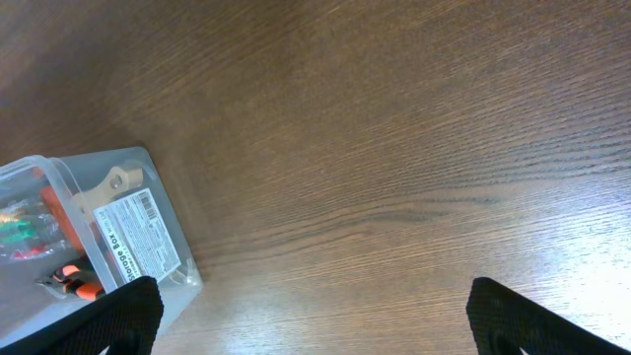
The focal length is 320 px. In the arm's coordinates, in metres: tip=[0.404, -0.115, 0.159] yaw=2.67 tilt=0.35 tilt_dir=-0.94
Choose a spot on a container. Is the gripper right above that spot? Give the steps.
Container: at (108, 223)
Going straight down, the gripper lands at: (379, 166)
Offset right in the picture ≈ -0.202 m
Offset up in the picture ≈ -0.047 m
Picture right, in the arm's axes = (cos(yaw), sin(yaw)) = (cos(2.67), sin(2.67)) = (-0.891, 0.454)
Picture up, in the arm's axes = (-sin(yaw), cos(yaw)) = (-0.454, -0.891)
Move = offset right × picture right + offset up × picture up = -0.202 × (-0.891, 0.454) + (-0.047) × (-0.454, -0.891) = (0.201, -0.050) m
New position = tip + move = (0.404, -0.115) + (0.201, -0.050) = (0.605, -0.165) m
Length of the move = √(0.201² + (-0.050)²) = 0.207 m
Lined up (within 0.02 m)? 0.207 ≥ 0.02, so no
